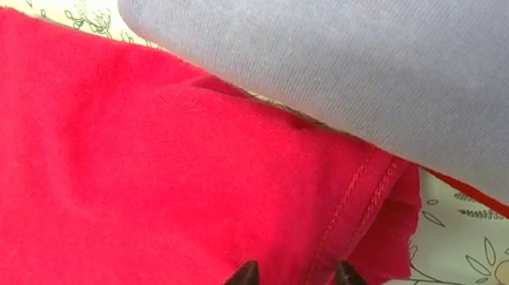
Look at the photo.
> Give the depth of the cloth near [105, 180] relative to the camera.
(A) 4.7 inches
(B) 11.5 inches
(C) 17.9 inches
(D) 7.4 inches
(D)
> how much do we shift the wrist sideways to center the fingers on the cloth near [105, 180]
(A) left: 3.1 inches
(B) right: 3.1 inches
(A)
